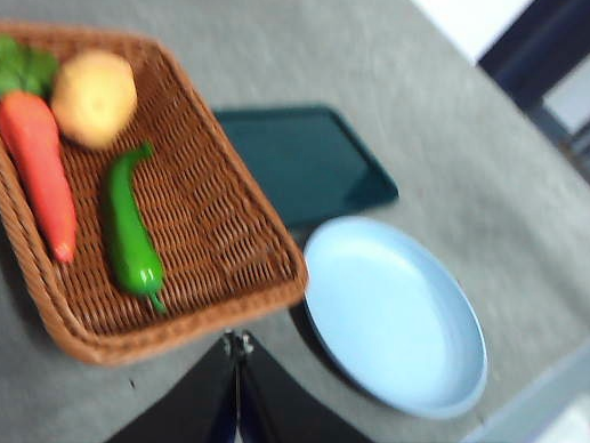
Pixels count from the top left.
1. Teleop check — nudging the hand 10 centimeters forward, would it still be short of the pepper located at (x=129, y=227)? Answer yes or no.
yes
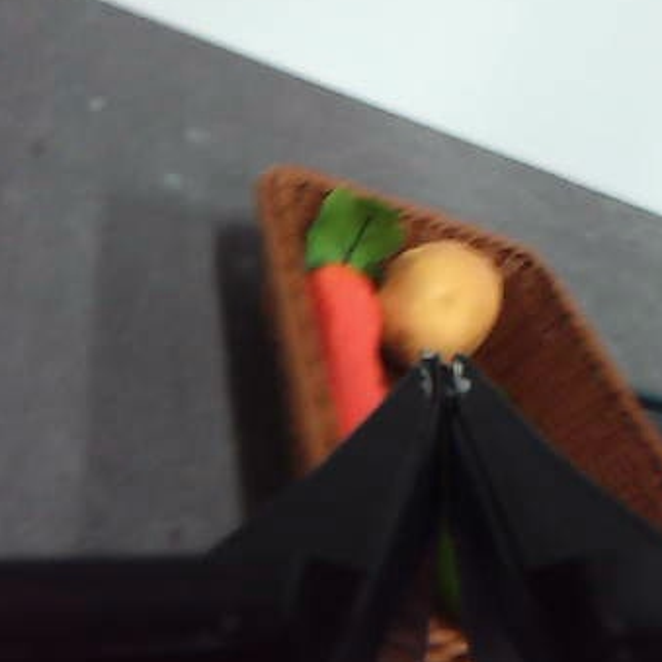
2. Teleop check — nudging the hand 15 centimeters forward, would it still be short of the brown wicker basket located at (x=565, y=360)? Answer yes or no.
yes
